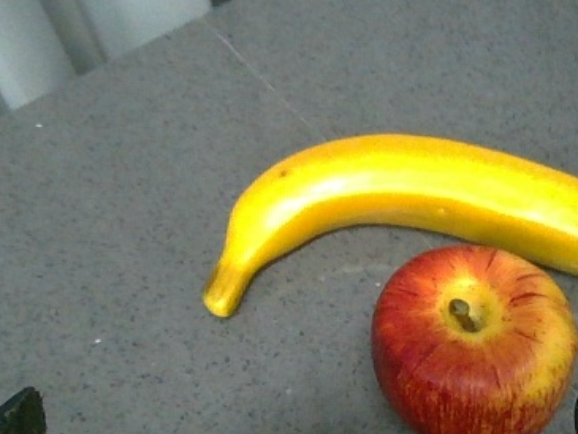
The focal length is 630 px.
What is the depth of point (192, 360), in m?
0.285
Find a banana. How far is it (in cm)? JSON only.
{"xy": [467, 190], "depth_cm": 26.8}
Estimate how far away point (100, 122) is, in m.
0.396
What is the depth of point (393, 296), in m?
0.221
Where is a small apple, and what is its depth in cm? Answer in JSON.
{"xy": [474, 333], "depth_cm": 20.9}
